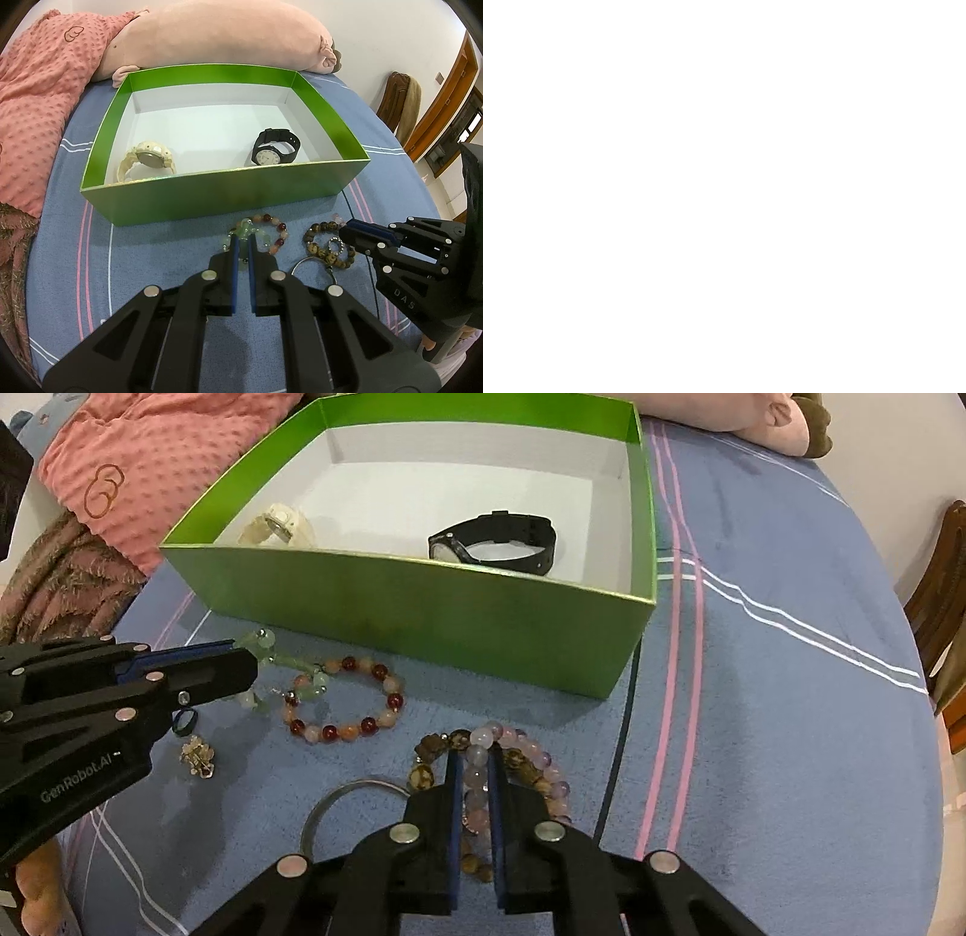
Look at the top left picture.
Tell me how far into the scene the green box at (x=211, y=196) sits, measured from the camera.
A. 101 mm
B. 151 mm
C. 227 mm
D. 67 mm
B.
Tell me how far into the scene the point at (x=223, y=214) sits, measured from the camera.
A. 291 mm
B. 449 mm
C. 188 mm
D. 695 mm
C.
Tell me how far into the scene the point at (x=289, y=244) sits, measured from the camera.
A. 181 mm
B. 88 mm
A.
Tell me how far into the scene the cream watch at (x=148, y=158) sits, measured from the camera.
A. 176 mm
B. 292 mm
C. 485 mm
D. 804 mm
A.
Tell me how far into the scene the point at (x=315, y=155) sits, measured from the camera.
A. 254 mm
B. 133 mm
A.
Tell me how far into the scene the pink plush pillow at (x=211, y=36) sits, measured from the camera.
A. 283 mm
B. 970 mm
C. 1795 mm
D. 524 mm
A.
